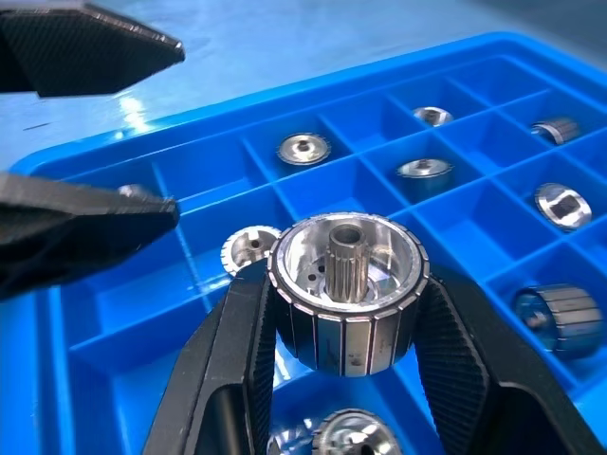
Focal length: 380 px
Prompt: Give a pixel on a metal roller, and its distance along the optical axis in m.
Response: (347, 292), 0.080 m

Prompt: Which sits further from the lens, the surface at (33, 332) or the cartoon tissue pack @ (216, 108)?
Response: There isn't a cartoon tissue pack in this view.

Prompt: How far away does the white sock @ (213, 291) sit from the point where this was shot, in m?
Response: I can't see the white sock here.

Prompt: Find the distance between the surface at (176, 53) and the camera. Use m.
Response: 0.118 m.

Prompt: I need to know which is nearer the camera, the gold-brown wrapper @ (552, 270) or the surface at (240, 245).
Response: I don't see the gold-brown wrapper anywhere in the frame.

